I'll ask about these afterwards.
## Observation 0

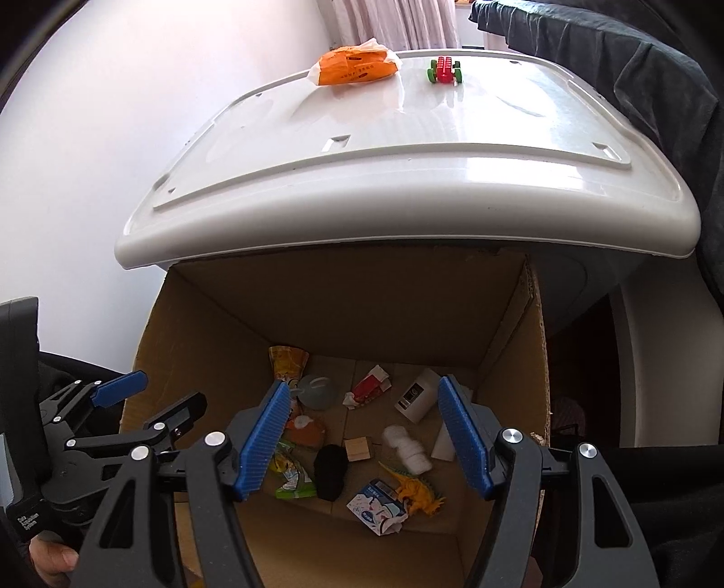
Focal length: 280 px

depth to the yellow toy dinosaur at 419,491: 32.2 centimetres
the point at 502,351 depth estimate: 23.6 centimetres
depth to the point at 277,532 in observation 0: 26.8 centimetres
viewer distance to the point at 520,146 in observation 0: 14.4 centimetres
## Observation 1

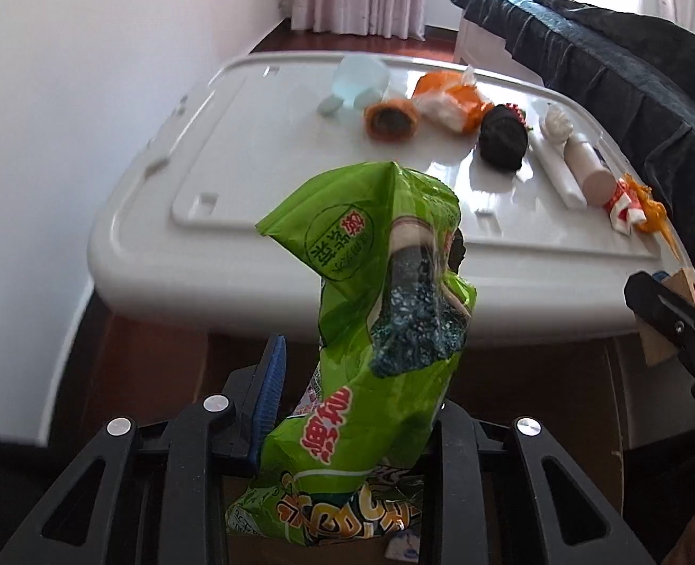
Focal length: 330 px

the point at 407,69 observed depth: 40.9 centimetres
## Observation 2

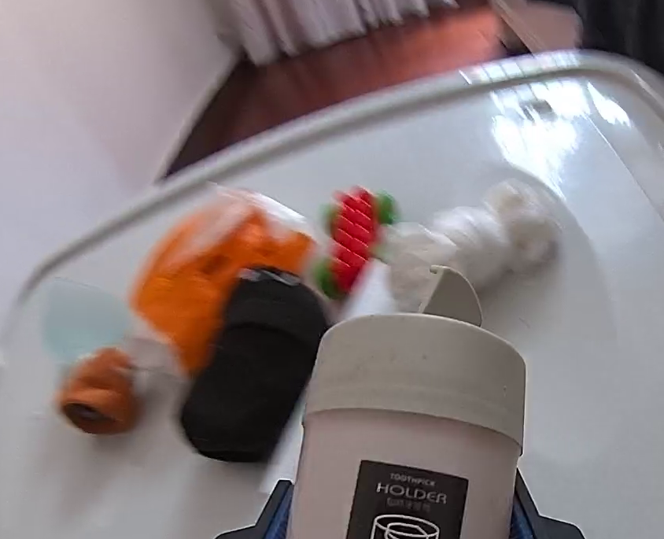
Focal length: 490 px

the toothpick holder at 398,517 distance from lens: 7.6 centimetres
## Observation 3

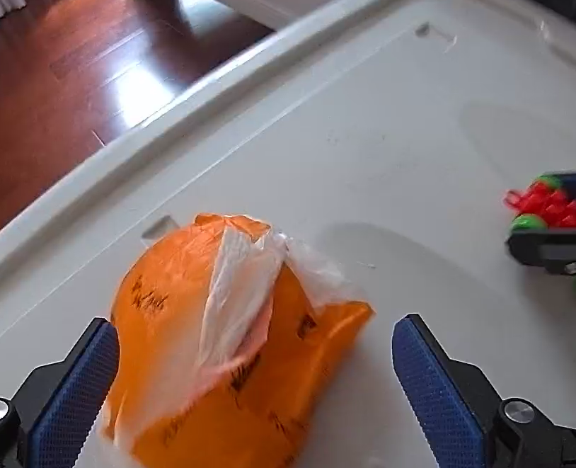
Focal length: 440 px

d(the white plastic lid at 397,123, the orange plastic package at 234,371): 16.7 centimetres
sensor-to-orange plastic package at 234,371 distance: 13.2 centimetres
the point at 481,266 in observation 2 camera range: 19.8 centimetres
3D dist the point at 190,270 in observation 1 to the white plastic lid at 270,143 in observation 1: 15.4 centimetres
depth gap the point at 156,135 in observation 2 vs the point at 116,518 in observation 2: 106.0 centimetres
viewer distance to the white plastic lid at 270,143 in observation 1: 28.1 centimetres
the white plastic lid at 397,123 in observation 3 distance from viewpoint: 23.5 centimetres
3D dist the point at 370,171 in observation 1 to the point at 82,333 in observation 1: 65.8 centimetres
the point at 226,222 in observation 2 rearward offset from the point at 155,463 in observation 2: 3.8 centimetres
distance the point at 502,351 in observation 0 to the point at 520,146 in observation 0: 17.7 centimetres
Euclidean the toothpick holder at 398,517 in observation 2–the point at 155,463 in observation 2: 19.4 centimetres
